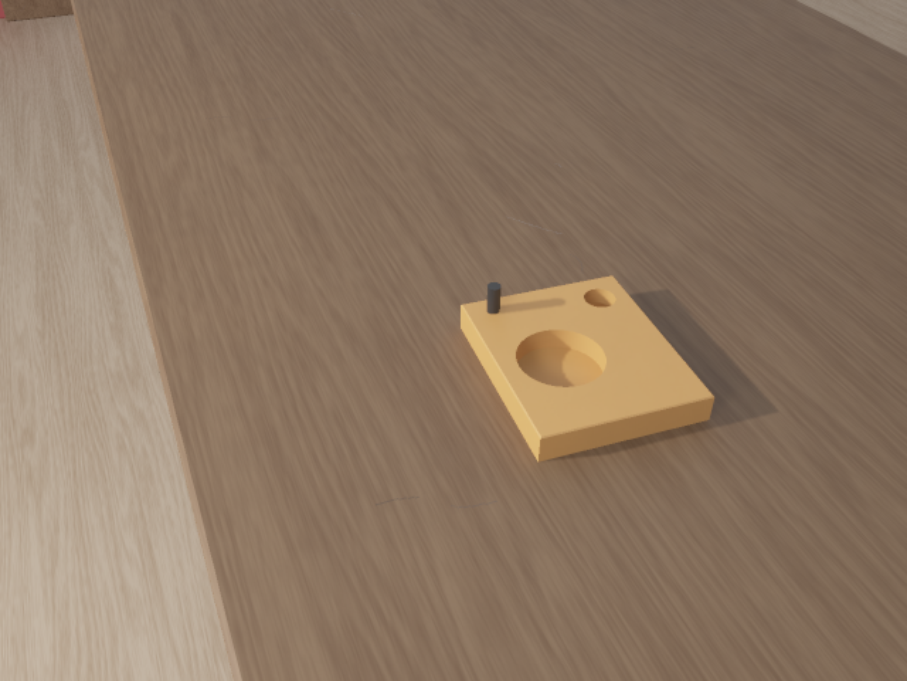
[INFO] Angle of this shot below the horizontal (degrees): 38
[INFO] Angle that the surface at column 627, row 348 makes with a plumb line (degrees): 90
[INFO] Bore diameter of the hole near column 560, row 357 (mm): 34
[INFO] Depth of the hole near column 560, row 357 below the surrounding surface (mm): 8
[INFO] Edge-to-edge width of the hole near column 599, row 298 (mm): 13
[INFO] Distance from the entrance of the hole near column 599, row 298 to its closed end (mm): 7
